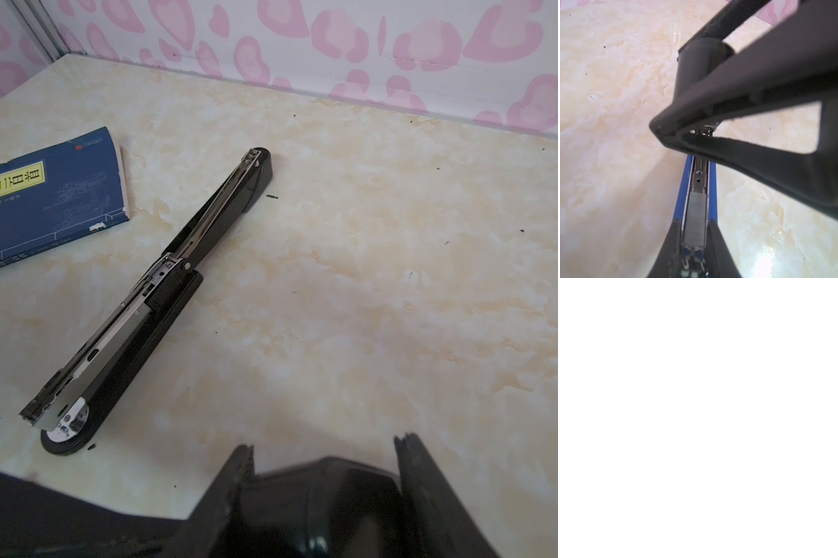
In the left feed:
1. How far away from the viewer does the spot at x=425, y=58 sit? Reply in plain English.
The distance from the camera to the spot at x=425, y=58 comes out to 34.6 centimetres.
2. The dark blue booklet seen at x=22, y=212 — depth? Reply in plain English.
The distance from the camera to the dark blue booklet seen at x=22, y=212 comes out to 36.5 centimetres.
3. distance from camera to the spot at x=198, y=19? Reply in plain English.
By my estimate, the spot at x=198, y=19 is 45.6 centimetres from the camera.
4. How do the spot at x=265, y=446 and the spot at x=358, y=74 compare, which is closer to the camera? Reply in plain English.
Comparing how far the spot at x=265, y=446 and the spot at x=358, y=74 are from the camera, the nearer is the spot at x=265, y=446.
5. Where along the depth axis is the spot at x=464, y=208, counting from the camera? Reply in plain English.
The depth of the spot at x=464, y=208 is 27.9 centimetres.
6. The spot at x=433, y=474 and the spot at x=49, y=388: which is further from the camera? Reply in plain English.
From the camera's viewpoint, the farther of the spot at x=433, y=474 and the spot at x=49, y=388 is the spot at x=49, y=388.
